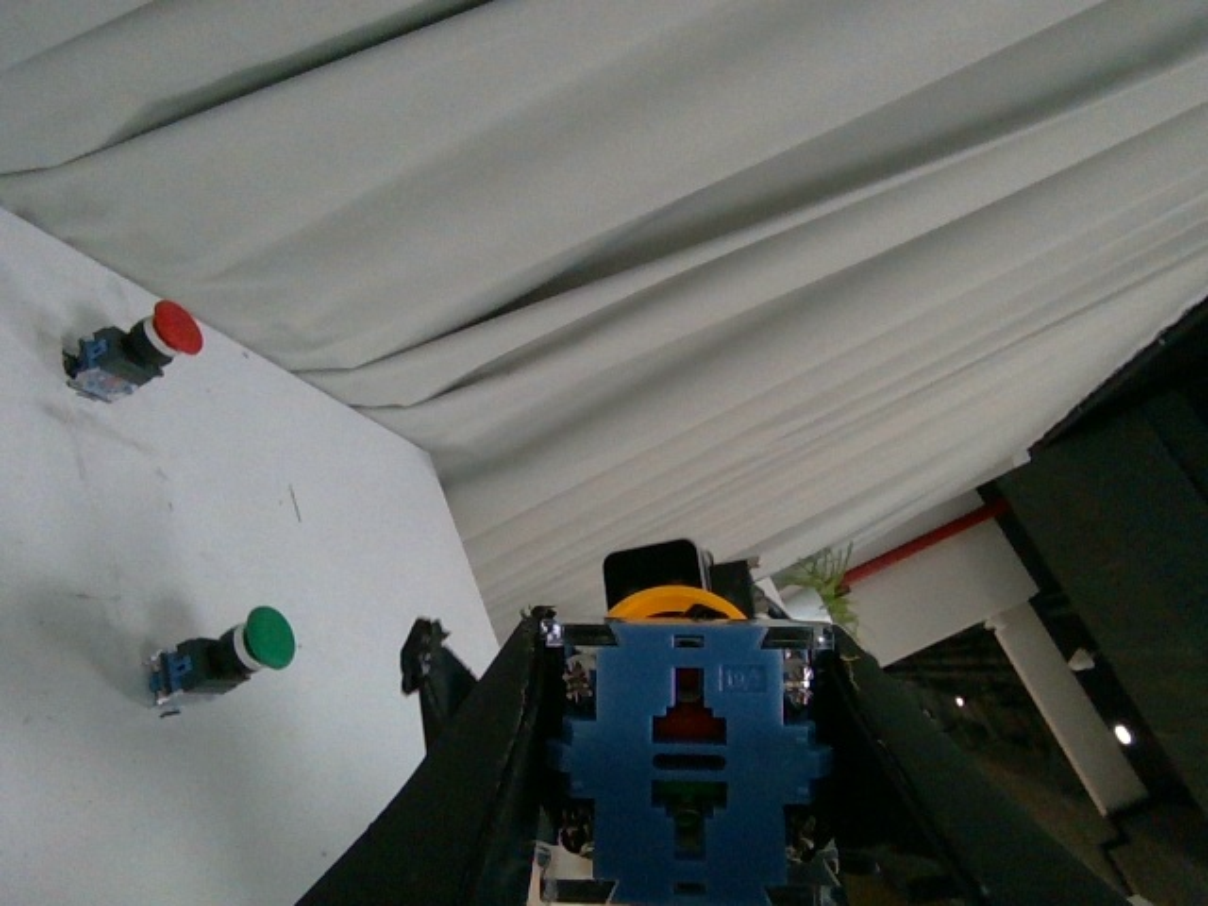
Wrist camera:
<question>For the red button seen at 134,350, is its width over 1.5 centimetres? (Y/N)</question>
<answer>Y.</answer>
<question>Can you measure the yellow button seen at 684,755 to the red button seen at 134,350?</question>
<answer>50.7 centimetres.</answer>
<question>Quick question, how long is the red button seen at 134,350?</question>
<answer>8.4 centimetres.</answer>
